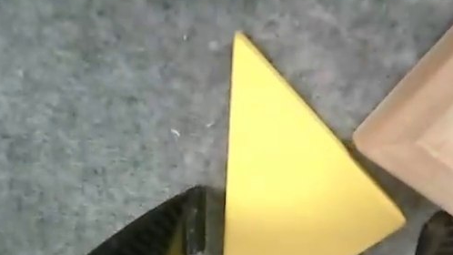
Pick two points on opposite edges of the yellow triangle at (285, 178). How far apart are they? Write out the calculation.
True size ≈ 4.6 cm
Endpoints: (227, 176), (376, 182)
Apparent size = sqrt((376 - 227)^2 + (182 - 176)^2) = 149 px
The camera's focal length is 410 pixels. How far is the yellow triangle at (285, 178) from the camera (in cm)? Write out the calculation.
Distance from the camera = focal length * true size / apparent size = 410 * 4.6 / 149 = 12.7 cm
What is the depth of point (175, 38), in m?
0.114
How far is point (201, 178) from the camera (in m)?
0.136
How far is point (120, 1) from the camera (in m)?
0.110
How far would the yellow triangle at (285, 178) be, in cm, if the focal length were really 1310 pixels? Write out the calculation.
Distance from the camera = focal length * true size / apparent size = 1310 * 4.6 / 149 = 40.4 cm
